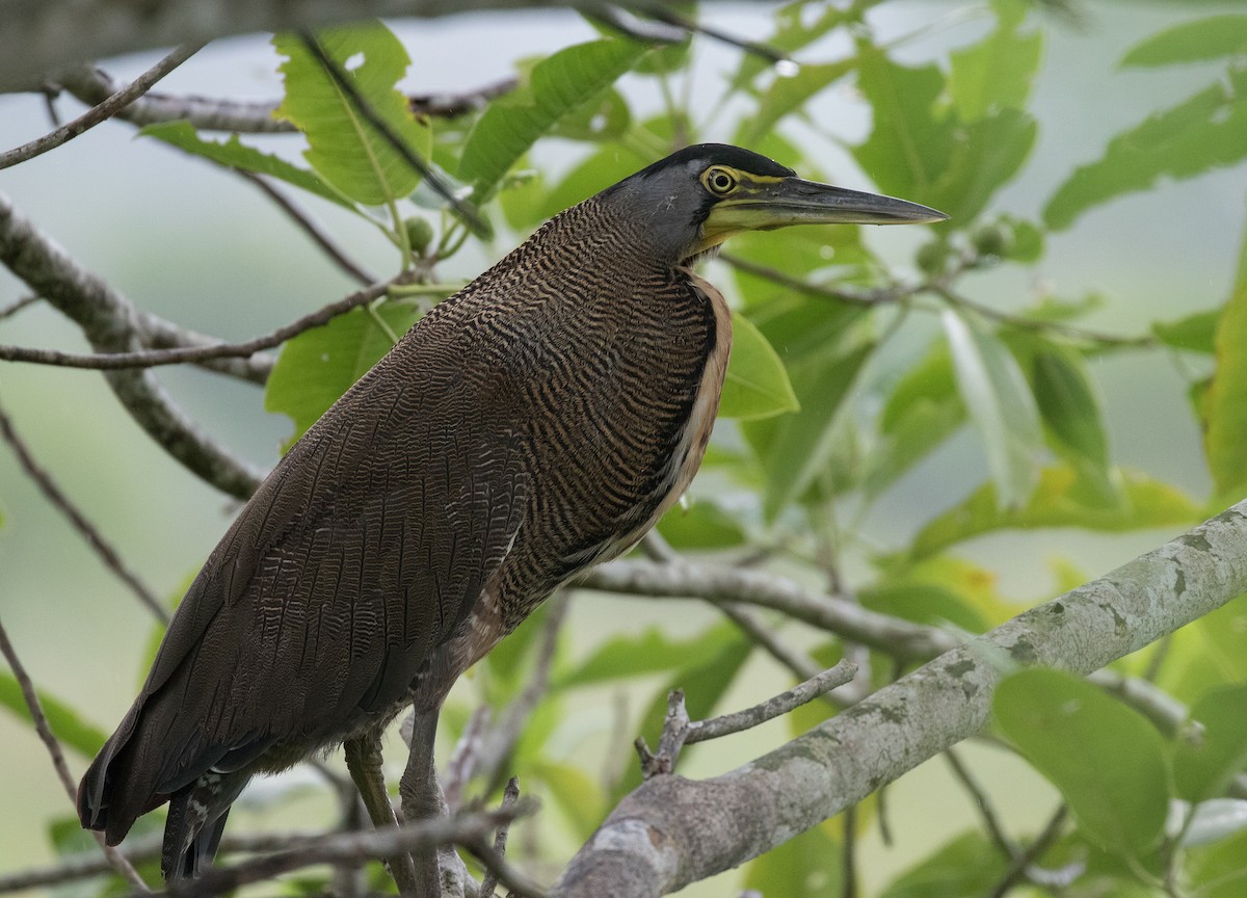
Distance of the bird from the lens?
I'd estimate 812 millimetres.
